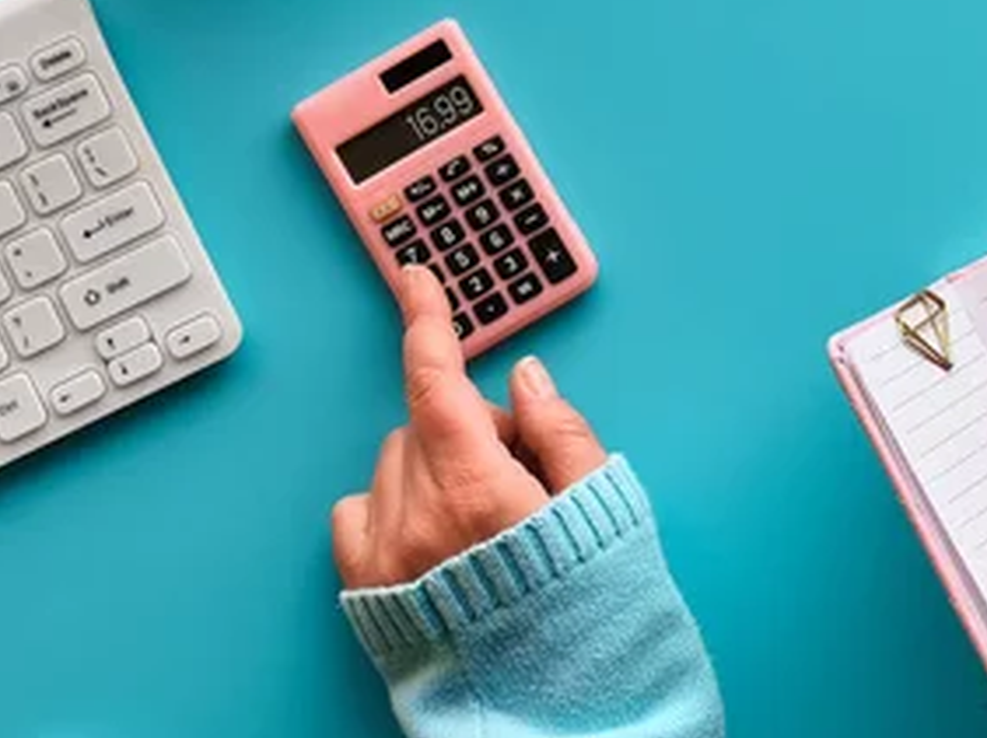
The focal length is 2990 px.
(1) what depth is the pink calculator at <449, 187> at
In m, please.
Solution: around 1.10 m
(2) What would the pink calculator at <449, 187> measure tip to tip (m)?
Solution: around 0.11 m
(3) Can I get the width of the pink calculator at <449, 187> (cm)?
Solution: around 7 cm
